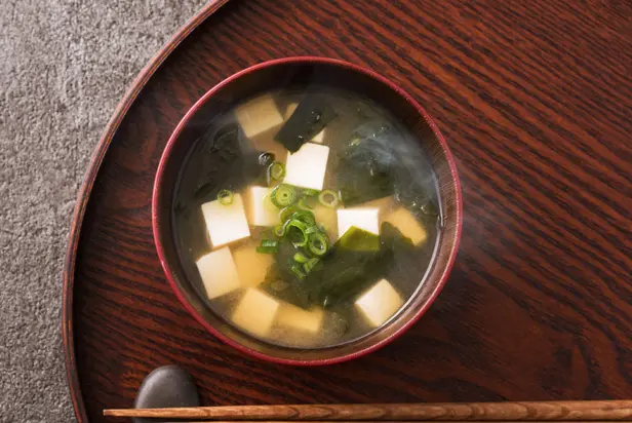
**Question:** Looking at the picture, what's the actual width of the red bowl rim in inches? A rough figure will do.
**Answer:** 4

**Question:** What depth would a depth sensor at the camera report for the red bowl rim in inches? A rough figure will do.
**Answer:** 13

